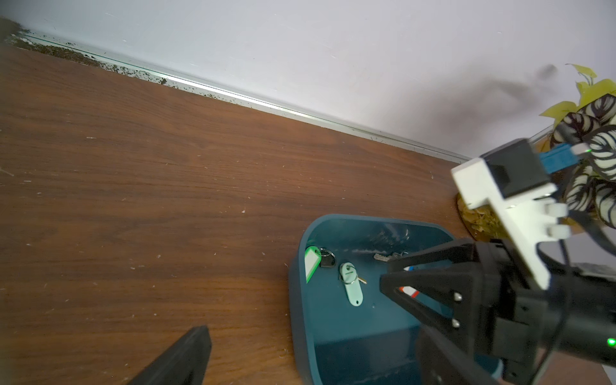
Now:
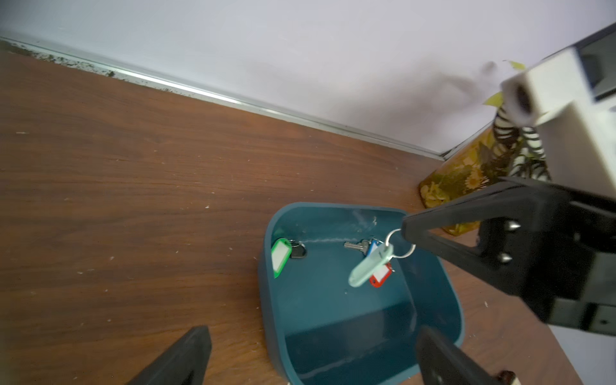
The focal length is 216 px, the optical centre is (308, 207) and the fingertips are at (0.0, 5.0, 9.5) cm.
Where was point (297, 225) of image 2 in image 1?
[329, 235]
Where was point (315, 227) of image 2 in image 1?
[346, 238]
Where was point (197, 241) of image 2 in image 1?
[233, 244]
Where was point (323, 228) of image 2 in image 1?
[354, 239]
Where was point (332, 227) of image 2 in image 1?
[363, 238]
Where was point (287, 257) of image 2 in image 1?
[317, 266]
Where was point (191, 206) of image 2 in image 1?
[229, 210]
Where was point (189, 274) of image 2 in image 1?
[225, 276]
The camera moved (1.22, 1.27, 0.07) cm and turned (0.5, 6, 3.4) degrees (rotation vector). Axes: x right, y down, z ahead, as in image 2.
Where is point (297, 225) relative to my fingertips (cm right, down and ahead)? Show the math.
Same point in image 1: (329, 235)
Lens distortion: small, but non-square pixels can throw off triangulation
Depth ≈ 25.5 cm
Right of the camera = (x − centre x) × depth ÷ focal length = (297 − 308) × 25.5 ÷ 216 = -1.3 cm
Down from the camera = (y − centre y) × depth ÷ focal length = (225 − 207) × 25.5 ÷ 216 = 2.1 cm
Offset = (right, down, depth) − fingertips = (-1.3, 2.1, 25.5) − (0.0, 5.0, 9.5) = (-1.3, -2.9, 16.0) cm
Would closing now pinch that exact spot? no
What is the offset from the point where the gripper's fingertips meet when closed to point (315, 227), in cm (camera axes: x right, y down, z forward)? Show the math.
Same point in image 1: (346, 238)
Lens distortion: small, but non-square pixels can throw off triangulation
Depth ≈ 27.2 cm
Right of the camera = (x − centre x) × depth ÷ focal length = (315 − 308) × 27.2 ÷ 216 = 0.9 cm
Down from the camera = (y − centre y) × depth ÷ focal length = (227 − 207) × 27.2 ÷ 216 = 2.5 cm
Offset = (right, down, depth) − fingertips = (0.9, 2.5, 27.2) − (0.0, 5.0, 9.5) = (0.9, -2.5, 17.7) cm
Would closing now pinch that exact spot? no
